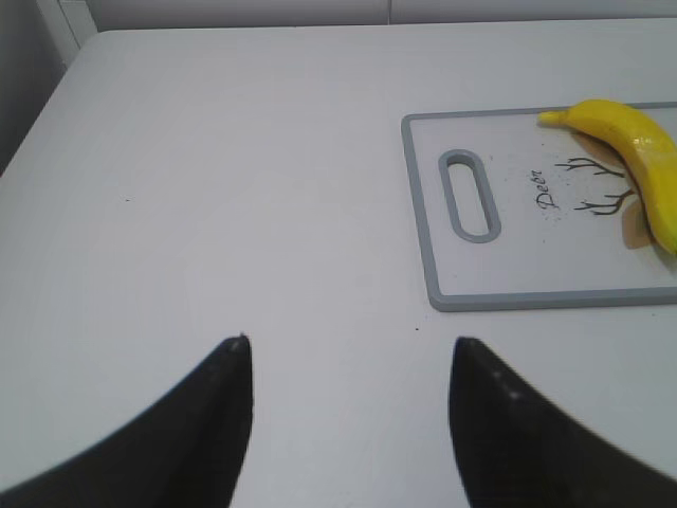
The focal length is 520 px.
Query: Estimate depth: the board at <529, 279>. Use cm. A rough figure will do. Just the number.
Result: 39
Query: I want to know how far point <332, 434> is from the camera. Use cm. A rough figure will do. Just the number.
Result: 32
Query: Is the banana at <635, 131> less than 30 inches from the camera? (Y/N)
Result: Y
